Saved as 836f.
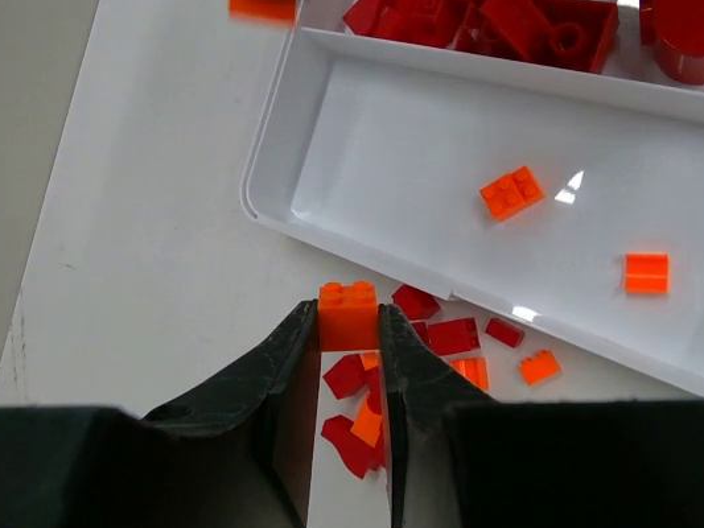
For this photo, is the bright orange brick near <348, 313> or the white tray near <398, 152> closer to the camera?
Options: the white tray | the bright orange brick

the bright orange brick

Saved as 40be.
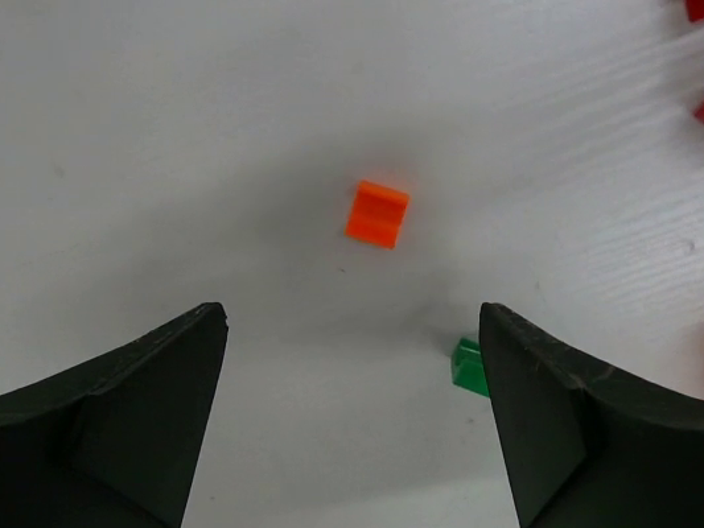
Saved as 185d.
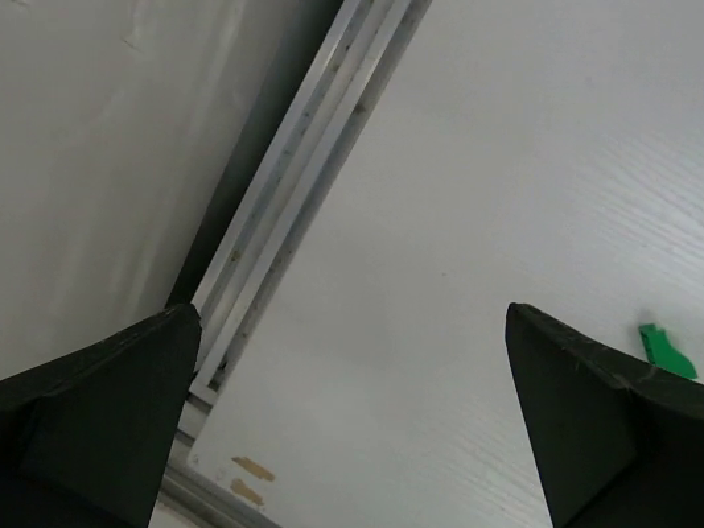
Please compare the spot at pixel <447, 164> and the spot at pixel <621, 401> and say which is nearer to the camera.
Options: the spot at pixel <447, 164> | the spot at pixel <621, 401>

the spot at pixel <621, 401>

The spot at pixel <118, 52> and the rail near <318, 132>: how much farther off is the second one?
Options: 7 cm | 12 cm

12 cm

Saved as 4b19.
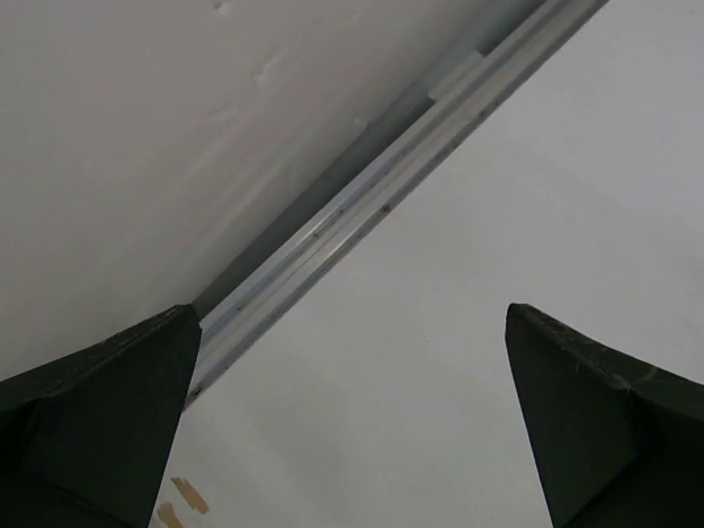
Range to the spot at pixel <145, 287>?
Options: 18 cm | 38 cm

38 cm

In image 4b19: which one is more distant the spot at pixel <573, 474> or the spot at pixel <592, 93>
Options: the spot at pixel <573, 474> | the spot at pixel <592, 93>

the spot at pixel <592, 93>

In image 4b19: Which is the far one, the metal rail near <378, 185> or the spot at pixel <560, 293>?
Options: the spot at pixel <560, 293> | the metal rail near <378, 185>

the metal rail near <378, 185>

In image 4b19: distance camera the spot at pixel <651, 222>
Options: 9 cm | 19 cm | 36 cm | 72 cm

36 cm

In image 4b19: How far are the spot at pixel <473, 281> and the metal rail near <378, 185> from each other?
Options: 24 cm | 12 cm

12 cm

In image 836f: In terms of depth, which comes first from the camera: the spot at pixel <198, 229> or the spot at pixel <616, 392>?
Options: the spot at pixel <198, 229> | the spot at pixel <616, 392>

the spot at pixel <616, 392>

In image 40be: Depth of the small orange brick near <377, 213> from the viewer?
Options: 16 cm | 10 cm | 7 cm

16 cm

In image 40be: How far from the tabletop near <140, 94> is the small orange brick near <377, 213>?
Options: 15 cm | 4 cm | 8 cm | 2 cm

8 cm

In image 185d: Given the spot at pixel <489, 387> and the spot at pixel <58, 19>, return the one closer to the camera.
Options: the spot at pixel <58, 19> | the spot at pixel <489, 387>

the spot at pixel <58, 19>

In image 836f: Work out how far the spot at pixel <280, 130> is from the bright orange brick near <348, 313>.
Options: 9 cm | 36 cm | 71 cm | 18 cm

18 cm

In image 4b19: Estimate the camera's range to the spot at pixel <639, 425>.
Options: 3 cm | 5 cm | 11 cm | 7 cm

7 cm

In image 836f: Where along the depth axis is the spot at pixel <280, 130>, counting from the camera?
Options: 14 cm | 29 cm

29 cm

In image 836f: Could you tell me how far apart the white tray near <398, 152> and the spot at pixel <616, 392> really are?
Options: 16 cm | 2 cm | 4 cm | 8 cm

16 cm

